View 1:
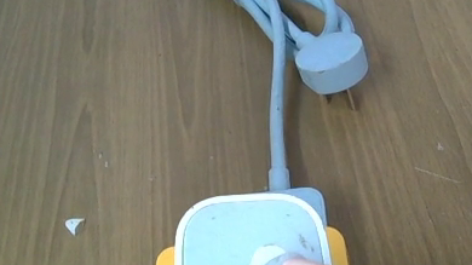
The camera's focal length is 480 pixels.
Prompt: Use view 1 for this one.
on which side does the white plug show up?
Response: right

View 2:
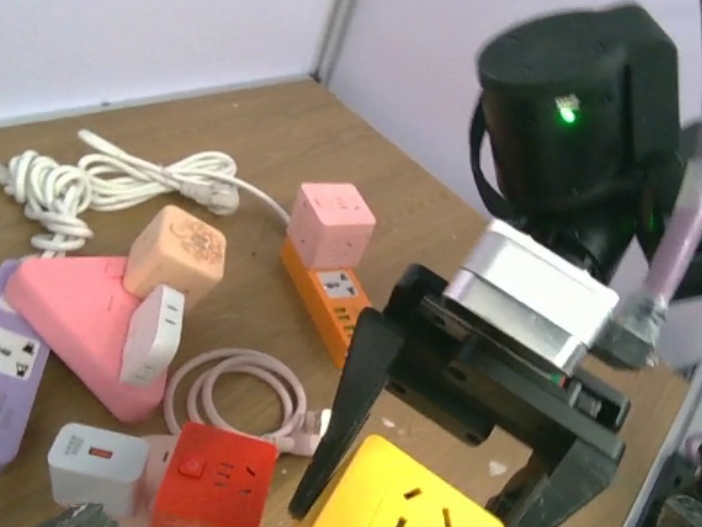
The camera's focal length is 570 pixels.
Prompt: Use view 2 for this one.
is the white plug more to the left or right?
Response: left

